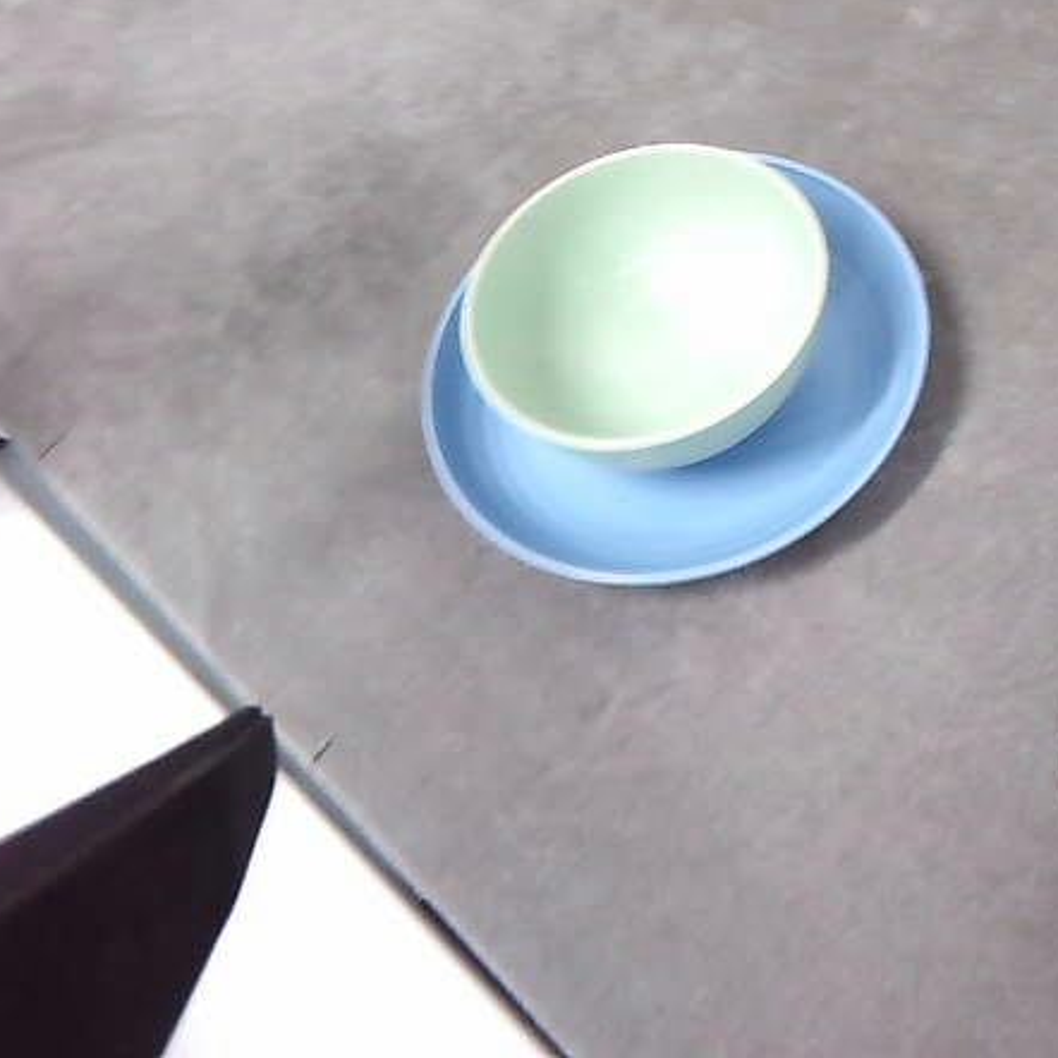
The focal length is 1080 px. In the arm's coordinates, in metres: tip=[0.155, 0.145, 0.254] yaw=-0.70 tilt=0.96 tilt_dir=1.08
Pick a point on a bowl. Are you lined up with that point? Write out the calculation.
Bowl: pixel (647, 305)
Where the gripper would land if it went straight down: (890, 993)
Error right in the picture ~ -0.071 m
Error up in the picture ~ 0.254 m
Picture right, in the arm's axes = (cos(yaw), sin(yaw)) = (cos(-0.70), sin(-0.70)) = (0.765, -0.644)
Picture up, in the arm's axes = (-sin(yaw), cos(yaw)) = (0.644, 0.765)
Move = error right * picture right + error up * picture up = -0.071 * (0.765, -0.644) + 0.254 * (0.644, 0.765) = (0.109, 0.240) m
New position = tip + move = (0.155, 0.145) + (0.109, 0.240) = (0.264, 0.385) m
Length of the move = sqrt(0.109**2 + 0.240**2) = 0.264 m
Lined up (within 0.02 m)? 0.264 >= 0.02, so no
